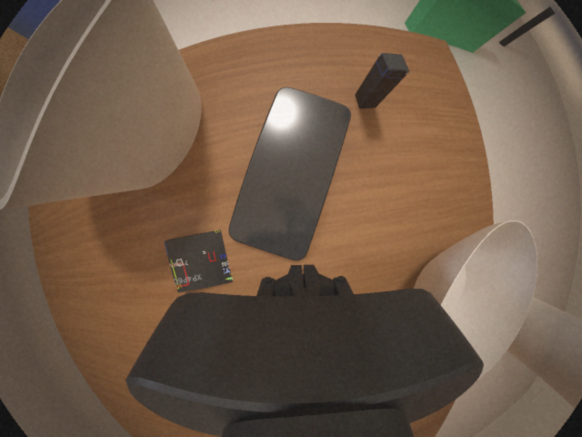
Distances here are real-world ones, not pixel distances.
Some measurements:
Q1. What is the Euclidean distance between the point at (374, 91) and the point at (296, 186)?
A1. 10.1cm

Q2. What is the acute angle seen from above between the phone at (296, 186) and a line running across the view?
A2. 72 deg

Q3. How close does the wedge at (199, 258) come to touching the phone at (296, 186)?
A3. 0.9cm

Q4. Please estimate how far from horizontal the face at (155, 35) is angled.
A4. 85 deg

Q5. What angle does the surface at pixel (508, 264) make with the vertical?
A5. 26 deg

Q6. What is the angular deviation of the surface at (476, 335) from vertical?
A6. 28 deg

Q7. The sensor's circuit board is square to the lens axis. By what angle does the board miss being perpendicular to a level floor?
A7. 86 deg

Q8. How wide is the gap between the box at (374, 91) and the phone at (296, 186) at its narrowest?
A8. 1.2cm

